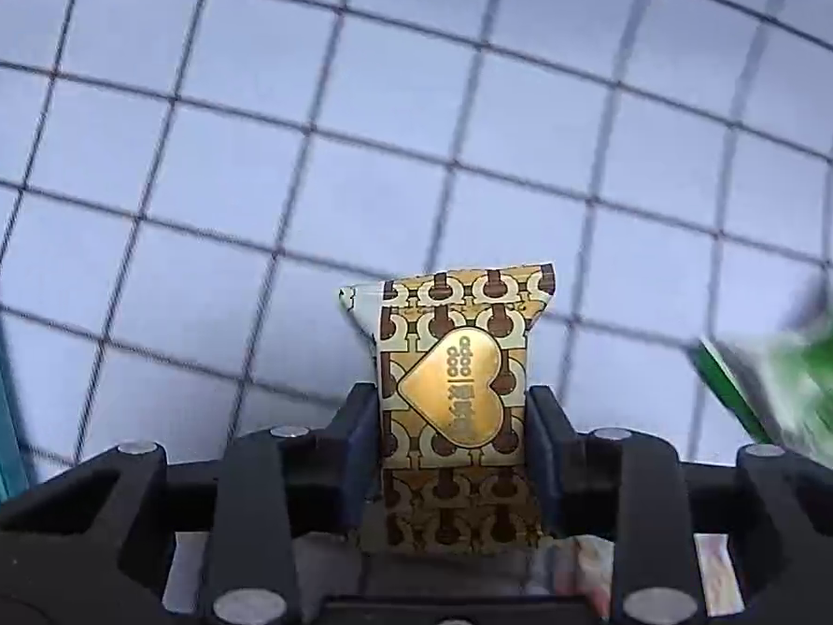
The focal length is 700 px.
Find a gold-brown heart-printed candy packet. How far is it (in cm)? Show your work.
Pixel: (448, 336)
Opposite edges: (446, 271), (467, 552)
Apparent span = sqrt((467 - 446)^2 + (552 - 271)^2) = 282 px
Physical span: about 6.1 cm
Depth = focal length * physical span / apparent span = 700 * 6.1 / 282 = 15.1 cm
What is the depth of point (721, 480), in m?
0.094
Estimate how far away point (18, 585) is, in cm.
5.5
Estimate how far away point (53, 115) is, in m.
0.180
